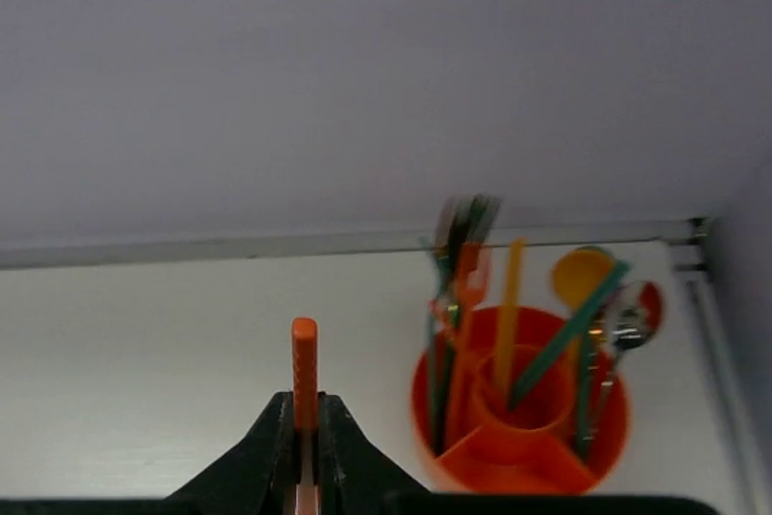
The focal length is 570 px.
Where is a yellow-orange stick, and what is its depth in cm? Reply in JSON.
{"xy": [508, 310], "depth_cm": 39.3}
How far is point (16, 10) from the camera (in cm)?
39.4
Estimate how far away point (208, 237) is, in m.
0.62
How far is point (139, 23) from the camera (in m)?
0.40
